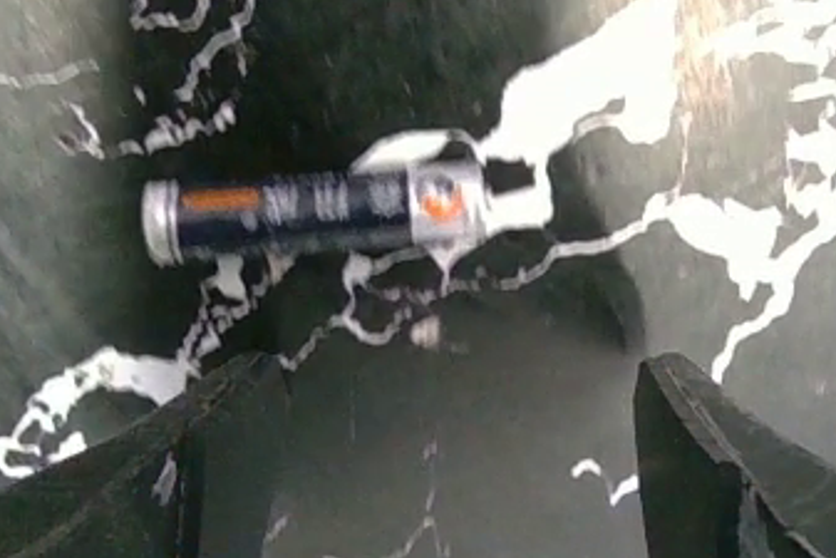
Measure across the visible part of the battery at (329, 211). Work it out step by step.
Physical size ≈ 4.3 cm
Edges: (142, 224), (484, 201)
Size in the image = √((484 - 142)² + (224 - 201)²) = 343 px
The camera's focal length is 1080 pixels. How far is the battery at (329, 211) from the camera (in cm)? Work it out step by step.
Distance from the camera = focal length · physical size / size in the image = 1080 · 4.3 / 343 = 13.5 cm
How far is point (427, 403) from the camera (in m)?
0.16
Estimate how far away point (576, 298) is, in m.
0.15
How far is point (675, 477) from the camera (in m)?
0.11
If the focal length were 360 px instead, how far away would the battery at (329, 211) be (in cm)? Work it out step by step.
Distance from the camera = focal length · physical size / size in the image = 360 · 4.3 / 343 = 4.5 cm
